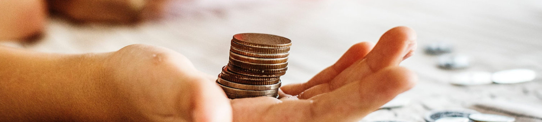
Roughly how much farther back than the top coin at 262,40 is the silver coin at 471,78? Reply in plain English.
Measured from the camera, the silver coin at 471,78 sits behind the top coin at 262,40 by 16.1 centimeters.
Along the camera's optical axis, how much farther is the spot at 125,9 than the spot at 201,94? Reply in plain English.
Compared with the spot at 201,94, the spot at 125,9 is farther from the lens by 29.0 centimeters.
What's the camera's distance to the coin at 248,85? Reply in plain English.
The coin at 248,85 is at a depth of 25.6 centimeters.
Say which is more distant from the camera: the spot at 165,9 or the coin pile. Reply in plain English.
In terms of distance to the camera, between the spot at 165,9 and the coin pile the larger belongs to the spot at 165,9.
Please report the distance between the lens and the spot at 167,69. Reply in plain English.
The depth of the spot at 167,69 is 23.3 centimeters.
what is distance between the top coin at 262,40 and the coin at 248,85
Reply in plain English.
The top coin at 262,40 and the coin at 248,85 sit about 1.9 centimeters from each other.
